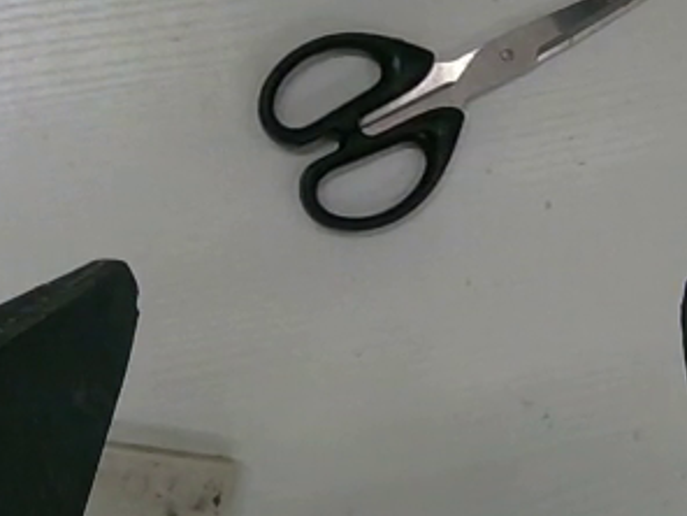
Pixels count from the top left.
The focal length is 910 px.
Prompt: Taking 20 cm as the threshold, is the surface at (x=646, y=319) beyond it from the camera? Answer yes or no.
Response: yes

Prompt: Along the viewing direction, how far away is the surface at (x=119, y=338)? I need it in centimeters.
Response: 15.1 cm

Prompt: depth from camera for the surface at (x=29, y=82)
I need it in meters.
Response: 0.283 m

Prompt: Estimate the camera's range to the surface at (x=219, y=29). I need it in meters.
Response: 0.292 m

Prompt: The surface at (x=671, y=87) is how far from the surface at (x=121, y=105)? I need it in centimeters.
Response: 19.2 cm

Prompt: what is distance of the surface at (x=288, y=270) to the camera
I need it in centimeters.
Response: 29.8 cm

